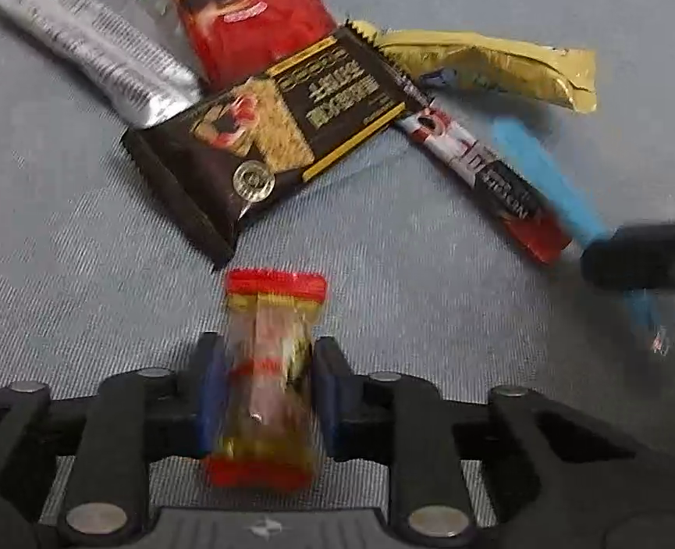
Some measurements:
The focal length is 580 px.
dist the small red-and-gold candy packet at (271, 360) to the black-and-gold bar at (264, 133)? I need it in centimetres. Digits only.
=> 8.3
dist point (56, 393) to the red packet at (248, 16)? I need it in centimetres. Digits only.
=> 17.0
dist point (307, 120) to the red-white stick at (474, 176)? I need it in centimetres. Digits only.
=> 7.0
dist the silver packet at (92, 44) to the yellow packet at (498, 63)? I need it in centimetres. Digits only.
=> 17.7
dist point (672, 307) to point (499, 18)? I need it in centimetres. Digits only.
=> 19.9
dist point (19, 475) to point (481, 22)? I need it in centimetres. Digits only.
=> 32.2
